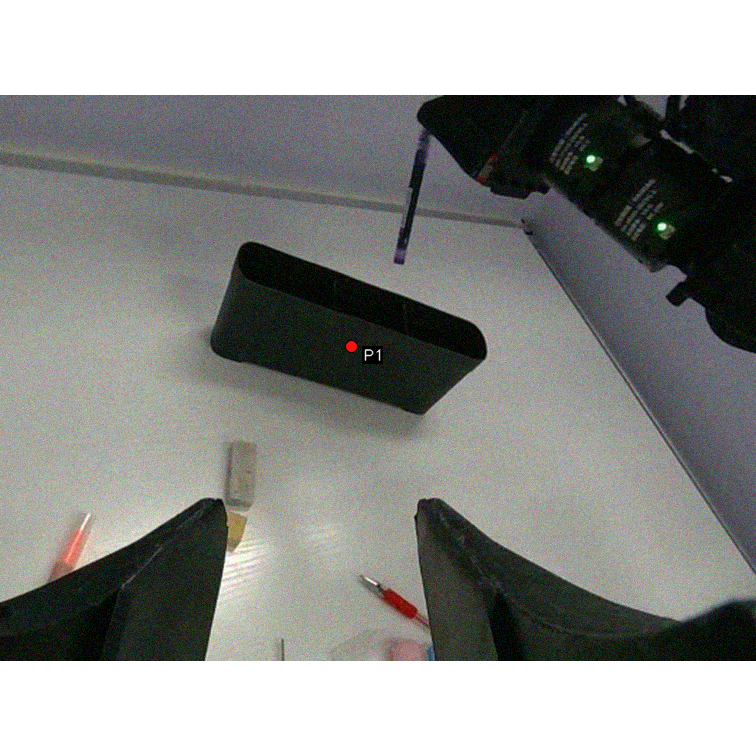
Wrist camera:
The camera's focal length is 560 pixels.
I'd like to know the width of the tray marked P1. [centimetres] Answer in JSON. {"result_cm": 10.2}
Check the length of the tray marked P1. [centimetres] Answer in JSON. {"result_cm": 22.7}
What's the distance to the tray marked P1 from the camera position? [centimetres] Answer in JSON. {"result_cm": 48.7}
